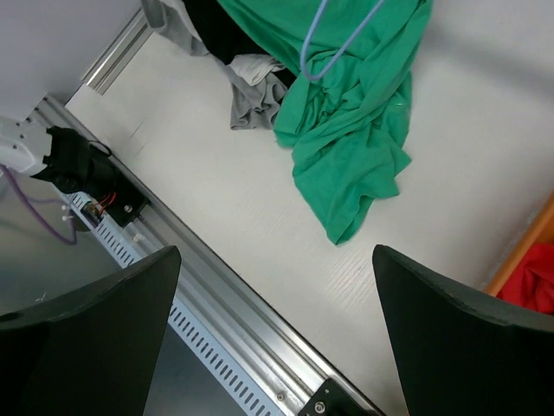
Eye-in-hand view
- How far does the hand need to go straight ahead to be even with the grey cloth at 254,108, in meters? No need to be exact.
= 0.40
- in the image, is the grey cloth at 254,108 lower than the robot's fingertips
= no
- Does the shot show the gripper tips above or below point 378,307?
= above
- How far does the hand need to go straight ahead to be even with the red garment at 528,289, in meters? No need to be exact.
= 0.08
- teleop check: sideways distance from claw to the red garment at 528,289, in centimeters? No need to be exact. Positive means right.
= 27
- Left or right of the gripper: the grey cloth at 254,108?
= left
